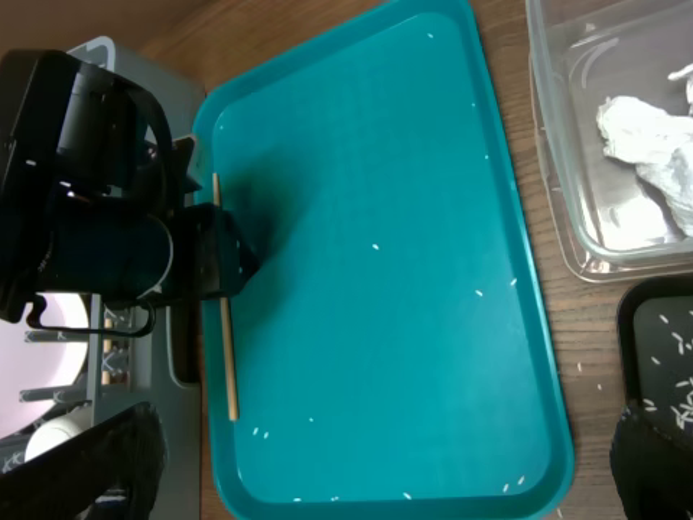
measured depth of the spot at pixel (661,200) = 0.28 m
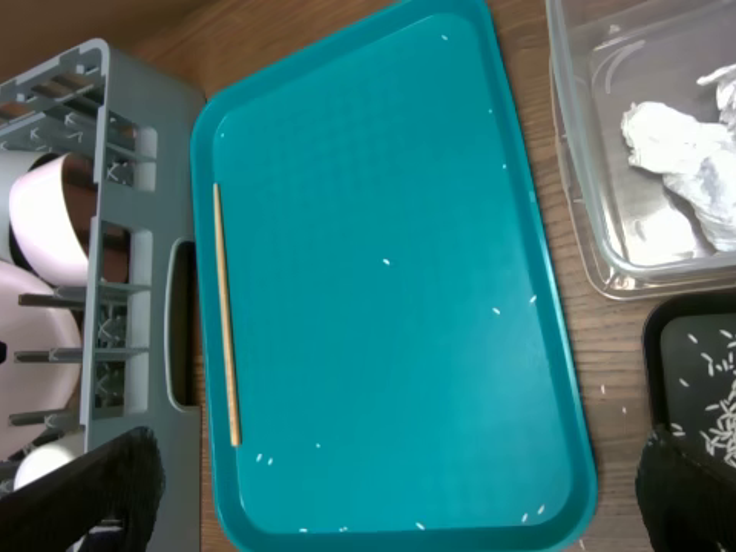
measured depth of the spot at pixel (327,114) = 0.44 m
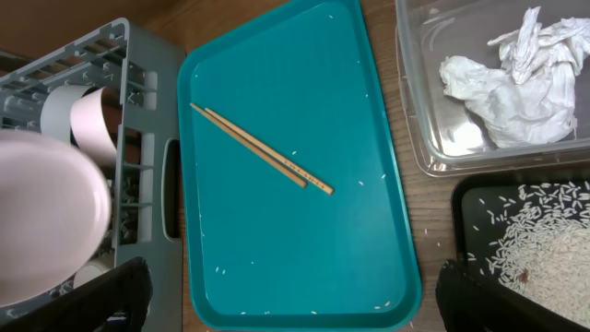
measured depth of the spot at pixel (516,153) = 0.26 m
